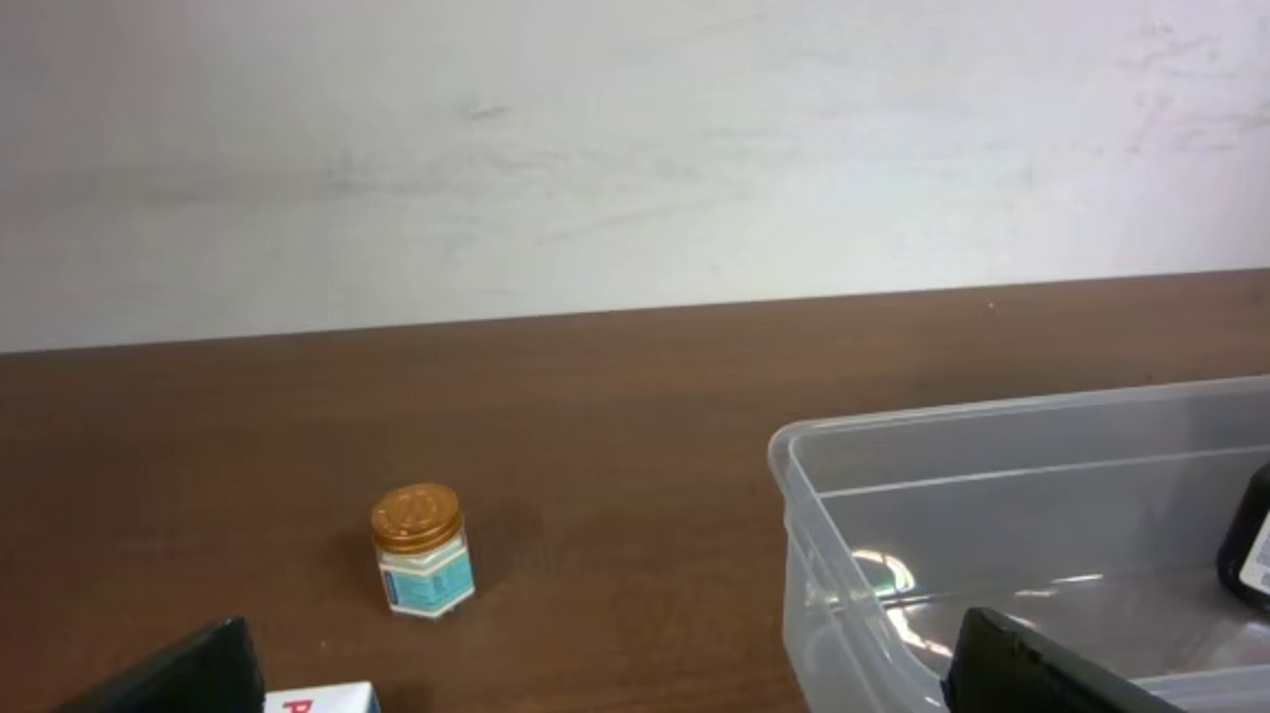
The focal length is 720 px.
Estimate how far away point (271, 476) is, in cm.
42.7
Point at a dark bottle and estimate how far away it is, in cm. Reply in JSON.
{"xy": [1266, 549], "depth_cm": 29.6}
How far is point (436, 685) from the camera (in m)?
0.29
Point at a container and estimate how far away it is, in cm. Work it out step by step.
Location: (417, 518)
Edge pixels: (411, 485), (432, 618)
Span in the image = sqrt((432 - 411)^2 + (618 - 485)^2) = 135 px
Real span: about 6.0 cm
Distance from the camera = focal length * real span / span in the image = 720 * 6.0 / 135 = 32.0 cm
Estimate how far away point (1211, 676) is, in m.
0.18
